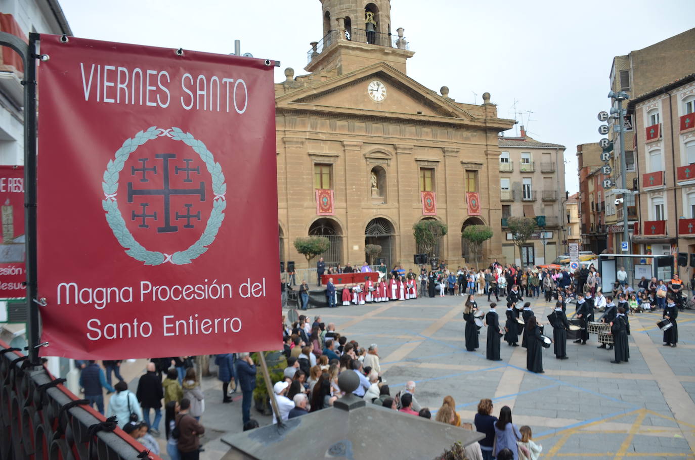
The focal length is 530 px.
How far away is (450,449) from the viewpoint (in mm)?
2879

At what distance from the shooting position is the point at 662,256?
80.9ft

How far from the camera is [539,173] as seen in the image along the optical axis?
5288 centimetres

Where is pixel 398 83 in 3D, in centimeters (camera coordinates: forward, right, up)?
(3956, 381, 1101)

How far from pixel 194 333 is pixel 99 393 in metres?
7.49

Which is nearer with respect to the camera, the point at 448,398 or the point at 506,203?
the point at 448,398

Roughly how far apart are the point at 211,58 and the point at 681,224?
116ft

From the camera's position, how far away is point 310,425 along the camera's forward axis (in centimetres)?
306

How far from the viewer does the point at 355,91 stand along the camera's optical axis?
38344 millimetres

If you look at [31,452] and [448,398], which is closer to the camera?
[31,452]

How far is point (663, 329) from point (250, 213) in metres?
17.0

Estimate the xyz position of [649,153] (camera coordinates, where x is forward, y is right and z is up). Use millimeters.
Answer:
(35344, 20223, 5094)

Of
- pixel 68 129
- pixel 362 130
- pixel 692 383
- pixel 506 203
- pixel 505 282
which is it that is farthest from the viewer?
pixel 506 203

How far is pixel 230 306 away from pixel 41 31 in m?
11.1

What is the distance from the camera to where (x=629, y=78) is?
41.5 metres

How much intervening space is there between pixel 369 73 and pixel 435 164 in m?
8.79

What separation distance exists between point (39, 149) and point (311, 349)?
9537 millimetres

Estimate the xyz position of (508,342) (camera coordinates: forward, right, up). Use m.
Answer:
(17.59, 5.35, -3.75)

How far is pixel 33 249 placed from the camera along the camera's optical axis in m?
3.16

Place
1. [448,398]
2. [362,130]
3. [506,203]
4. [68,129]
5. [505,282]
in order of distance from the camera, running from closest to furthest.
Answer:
1. [68,129]
2. [448,398]
3. [505,282]
4. [362,130]
5. [506,203]

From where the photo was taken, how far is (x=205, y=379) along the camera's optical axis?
549 inches

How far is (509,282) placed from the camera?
29750 mm

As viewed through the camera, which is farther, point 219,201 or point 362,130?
point 362,130
